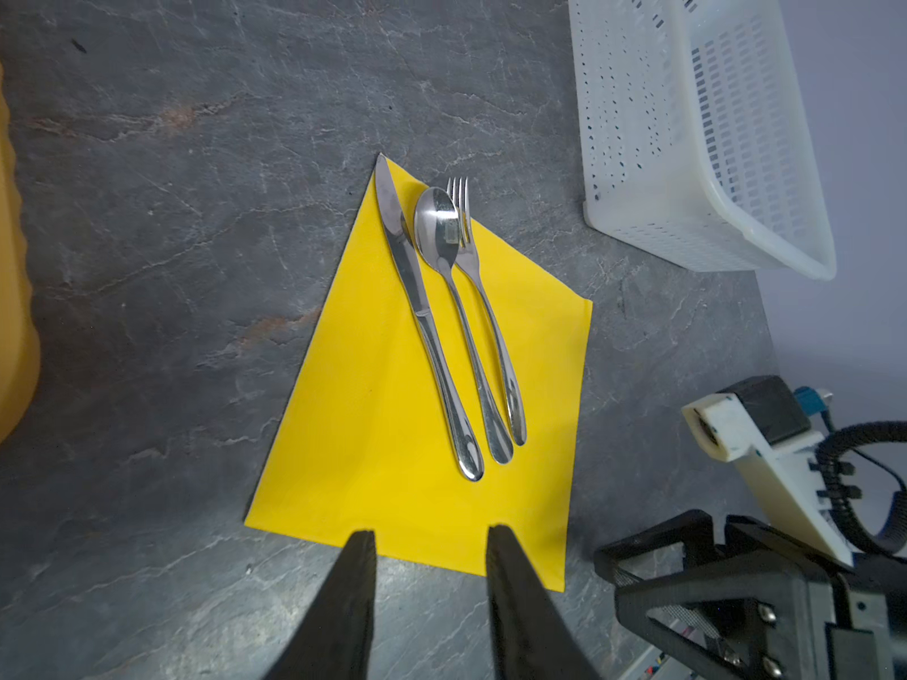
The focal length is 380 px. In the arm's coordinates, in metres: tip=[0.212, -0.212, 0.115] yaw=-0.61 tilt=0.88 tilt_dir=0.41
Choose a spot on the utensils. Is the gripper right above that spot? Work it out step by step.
Utensils: at (473, 349)
Where the gripper would land: (302, 502)
Gap right in the image ≈ 0.098 m
Gap up in the image ≈ 0.077 m
Image right, in the arm's axes = (cos(yaw), sin(yaw)) = (cos(-0.61), sin(-0.61)) = (0.820, -0.573)
Image up, in the arm's axes = (-sin(yaw), cos(yaw)) = (0.573, 0.820)
Move = gap right × image right + gap up × image up = 0.098 × (0.820, -0.573) + 0.077 × (0.573, 0.820) = (0.124, 0.007) m
New position = tip + move = (0.212, -0.212) + (0.124, 0.007) = (0.336, -0.205) m
Length of the move = √(0.124² + 0.007²) = 0.124 m
Lined up (within 0.02 m)? 0.124 ≥ 0.02, so no
